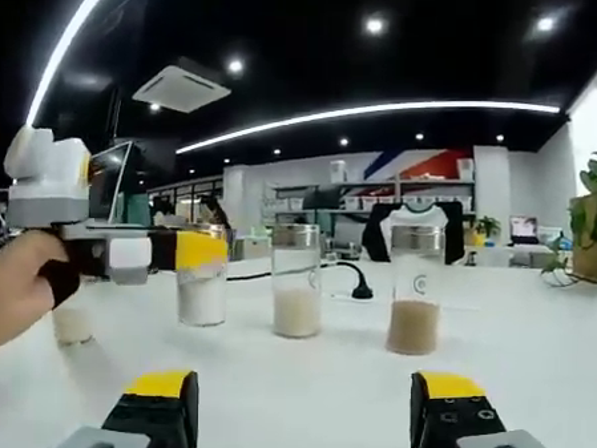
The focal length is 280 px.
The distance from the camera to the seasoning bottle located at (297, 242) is 0.29 m.
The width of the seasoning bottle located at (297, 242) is 0.05 m.
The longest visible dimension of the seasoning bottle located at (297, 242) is 0.12 m.
